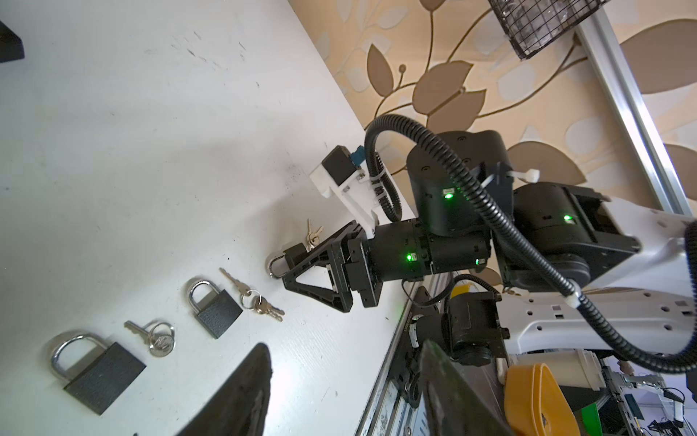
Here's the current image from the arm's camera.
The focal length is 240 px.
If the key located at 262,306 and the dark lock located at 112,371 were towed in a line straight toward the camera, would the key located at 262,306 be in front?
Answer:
no
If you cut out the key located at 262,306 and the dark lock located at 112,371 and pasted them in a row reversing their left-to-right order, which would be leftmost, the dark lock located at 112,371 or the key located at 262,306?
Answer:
the key
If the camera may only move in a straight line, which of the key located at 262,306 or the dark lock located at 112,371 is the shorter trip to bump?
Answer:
the dark lock
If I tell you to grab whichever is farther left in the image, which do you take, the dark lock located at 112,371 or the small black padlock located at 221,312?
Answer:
the dark lock
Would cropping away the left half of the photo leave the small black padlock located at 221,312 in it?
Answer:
no
